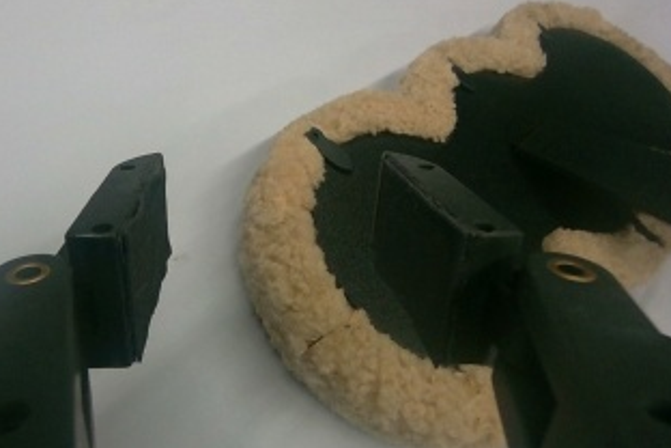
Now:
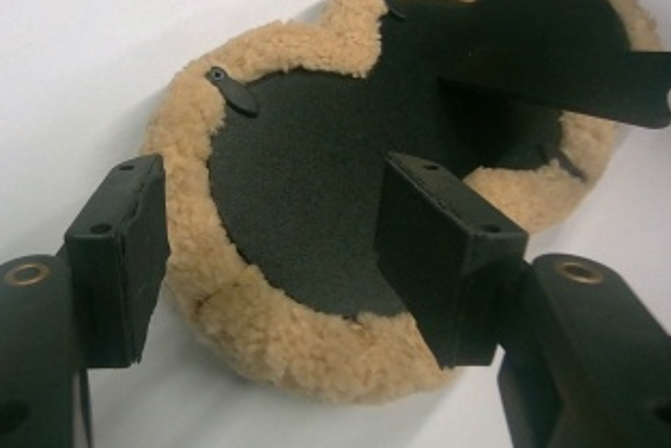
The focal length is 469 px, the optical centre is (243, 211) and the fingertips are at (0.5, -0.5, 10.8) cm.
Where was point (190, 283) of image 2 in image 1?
[303, 323]
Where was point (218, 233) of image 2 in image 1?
[327, 278]
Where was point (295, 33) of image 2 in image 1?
[381, 100]
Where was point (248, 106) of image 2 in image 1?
[344, 164]
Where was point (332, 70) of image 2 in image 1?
[415, 134]
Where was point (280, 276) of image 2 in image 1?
[385, 322]
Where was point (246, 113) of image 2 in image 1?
[343, 170]
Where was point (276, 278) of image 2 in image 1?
[381, 324]
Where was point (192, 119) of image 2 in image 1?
[298, 173]
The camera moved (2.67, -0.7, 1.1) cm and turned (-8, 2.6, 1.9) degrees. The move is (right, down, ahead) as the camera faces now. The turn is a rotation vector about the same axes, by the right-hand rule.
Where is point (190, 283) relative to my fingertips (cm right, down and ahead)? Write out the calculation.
Match in image 1: (303, 323)
Lens distortion: small
With the camera's turn undone = (303, 323) rotated by (8, -2.6, -1.9) degrees = (283, 254)
Disparity in x = 283 − 190 = 93 px
Pixels from centre = 283 − 243 = 40 px
Depth = (focal length × move right − pixels from centre × move ahead) / disparity = (469 × 2.67 − 40 × 1.1) / 93 = (1252.23 − 44) / 93 = 1208.23 / 93 = 13.0 cm
Right of the camera = (x − centre x) × depth / focal length = (190 − 243) × 13.0 / 469 = -1.5 cm
Down from the camera = (y − centre y) × depth / focal length = (283 − 211) × 13.0 / 469 = 2.0 cm
From the fingertips = (right, down, depth) − fingertips = (-1.5, 2.0, 13.0) − (0.5, -0.5, 10.8) = (-2.0, 2.5, 2.2) cm
Between the fingers? no
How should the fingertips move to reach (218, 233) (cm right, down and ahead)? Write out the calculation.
Match in image 1: (327, 278)
Lens distortion: small
With the camera's turn undone = (327, 278) rotated by (8, -2.6, -1.9) degrees = (306, 209)
Disparity in x = 306 − 218 = 88 px
Pixels from centre = 306 − 243 = 63 px
Depth = (focal length × move right − pixels from centre × move ahead) / disparity = (469 × 2.67 − 63 × 1.1) / 88 = (1252.23 − 69.3) / 88 = 1182.93 / 88 = 13.4 cm
Right of the camera = (x − centre x) × depth / focal length = (218 − 243) × 13.4 / 469 = -0.7 cm
Down from the camera = (y − centre y) × depth / focal length = (233 − 211) × 13.4 / 469 = 0.6 cm
From the fingertips = (right, down, depth) − fingertips = (-0.7, 0.6, 13.4) − (0.5, -0.5, 10.8) = (-1.2, 1.1, 2.6) cm
Between the fingers? no
